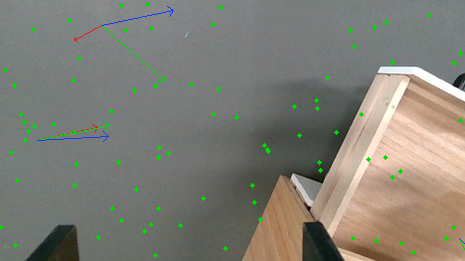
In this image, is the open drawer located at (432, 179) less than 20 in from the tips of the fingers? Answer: yes
